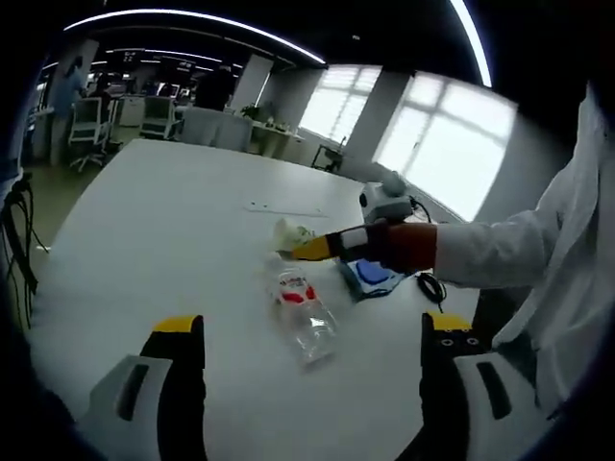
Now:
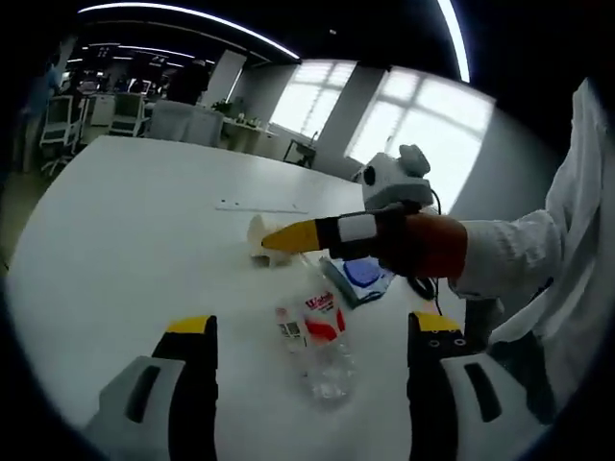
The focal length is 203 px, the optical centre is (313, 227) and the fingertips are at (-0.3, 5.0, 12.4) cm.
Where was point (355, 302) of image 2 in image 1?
[360, 295]
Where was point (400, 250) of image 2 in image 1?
[385, 251]
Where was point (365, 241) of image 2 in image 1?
[361, 246]
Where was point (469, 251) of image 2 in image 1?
[439, 248]
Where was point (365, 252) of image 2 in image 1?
[360, 254]
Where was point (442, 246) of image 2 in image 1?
[416, 246]
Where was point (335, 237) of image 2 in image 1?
[340, 246]
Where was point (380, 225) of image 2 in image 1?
[369, 235]
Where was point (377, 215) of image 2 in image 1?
[367, 228]
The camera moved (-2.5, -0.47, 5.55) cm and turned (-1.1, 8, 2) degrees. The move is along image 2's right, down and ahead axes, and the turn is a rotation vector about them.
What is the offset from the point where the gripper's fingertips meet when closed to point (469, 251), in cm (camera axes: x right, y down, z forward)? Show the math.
Match in image 1: (439, 248)
Lens distortion: too large to triangulate
Estimated depth ≈ 16.4 cm
Right of the camera ≈ 16.3 cm
Down from the camera ≈ 2.4 cm
Offset = (right, down, depth) - fingertips = (16.3, 2.4, 16.4) - (-0.3, 5.0, 12.4) = (16.6, -2.6, 4.0) cm
Is that point where the fingertips would close? no
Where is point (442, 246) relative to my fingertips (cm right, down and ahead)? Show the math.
Match in image 1: (416, 246)
Lens distortion: too large to triangulate
Estimated depth ≈ 17.3 cm
Right of the camera ≈ 13.0 cm
Down from the camera ≈ 1.9 cm
Offset = (right, down, depth) - fingertips = (13.0, 1.9, 17.3) - (-0.3, 5.0, 12.4) = (13.3, -3.1, 4.9) cm
Is that point where the fingertips would close? no
